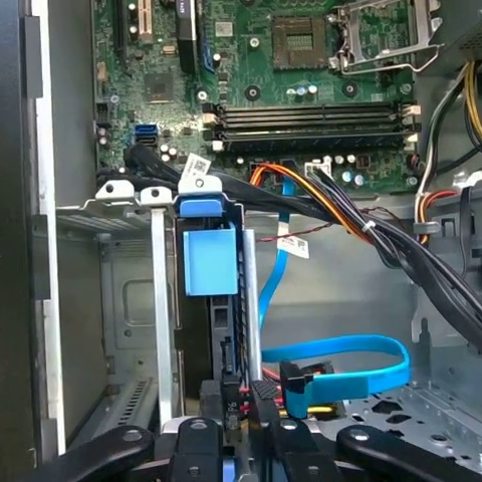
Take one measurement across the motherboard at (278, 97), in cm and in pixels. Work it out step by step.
True size: about 24.5 cm
Edge pixels: (95, 97), (414, 97)
Size in the image = 414 - 95 = 319 px
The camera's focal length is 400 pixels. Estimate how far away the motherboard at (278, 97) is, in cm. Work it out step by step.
Distance = focal length * true size / size in the image = 400 * 24.5 / 319 = 30.7 cm
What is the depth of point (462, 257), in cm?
24.5
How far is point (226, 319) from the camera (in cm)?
16.8
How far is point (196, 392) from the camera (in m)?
0.167
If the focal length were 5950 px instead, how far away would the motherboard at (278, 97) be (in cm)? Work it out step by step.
Distance = focal length * true size / size in the image = 5950 * 24.5 / 319 = 457.0 cm
